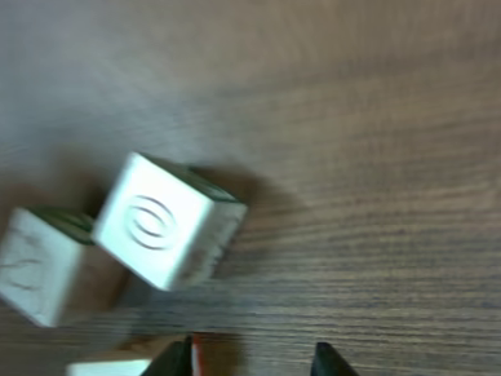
- Is the circle neither right of the centre nor in the exact middle of the photo?
- yes
- Would shifting the white bird cube at column 56, row 278 a little to the right in the picture bring it closer to the circle there?
- yes
- A scanner reads this picture one horizontal line at a time, beginning with the top line. Which of the white bird cube at column 56, row 278 or the circle does it reach first?
- the circle
